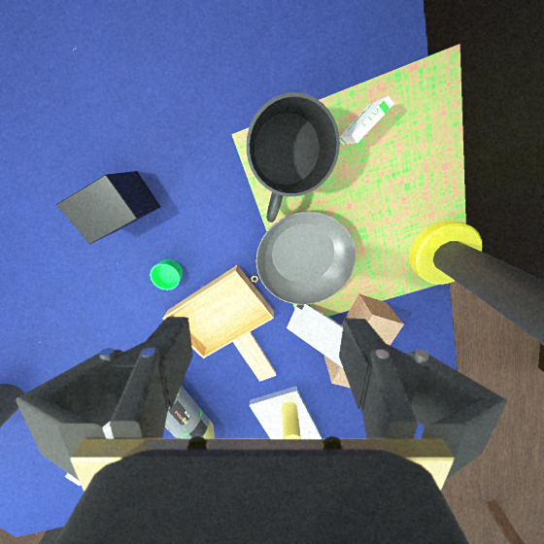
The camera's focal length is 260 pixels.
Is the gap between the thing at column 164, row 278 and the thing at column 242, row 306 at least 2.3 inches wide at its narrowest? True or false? False.
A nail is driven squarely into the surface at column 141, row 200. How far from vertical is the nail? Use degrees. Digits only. 90
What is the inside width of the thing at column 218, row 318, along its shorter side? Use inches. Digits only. 3.6
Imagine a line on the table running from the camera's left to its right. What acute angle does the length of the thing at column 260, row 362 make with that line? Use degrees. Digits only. 65
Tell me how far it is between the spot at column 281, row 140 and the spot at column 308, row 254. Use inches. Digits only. 5.9
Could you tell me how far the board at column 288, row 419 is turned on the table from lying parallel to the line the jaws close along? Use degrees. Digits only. 67
